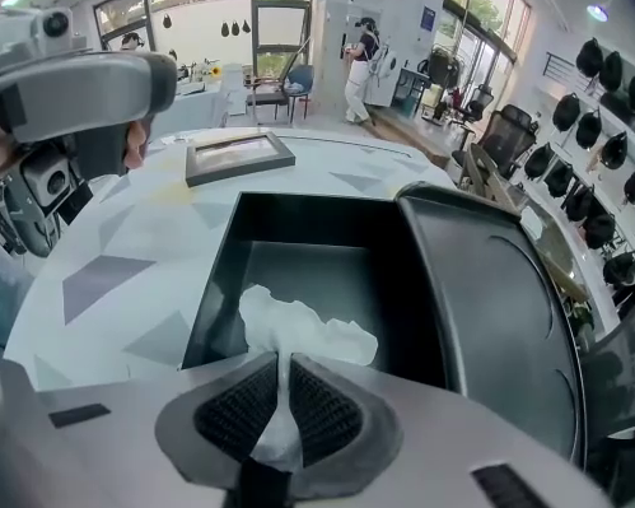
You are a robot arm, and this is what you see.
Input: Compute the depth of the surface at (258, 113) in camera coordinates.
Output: About 2617 millimetres
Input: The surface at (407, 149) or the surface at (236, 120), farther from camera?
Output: The surface at (236, 120)
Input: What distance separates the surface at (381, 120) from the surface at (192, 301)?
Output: About 3529 millimetres
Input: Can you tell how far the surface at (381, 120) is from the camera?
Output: About 2706 millimetres
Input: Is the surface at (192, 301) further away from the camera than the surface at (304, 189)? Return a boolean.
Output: False
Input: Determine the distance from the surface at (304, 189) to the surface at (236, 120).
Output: About 3276 millimetres
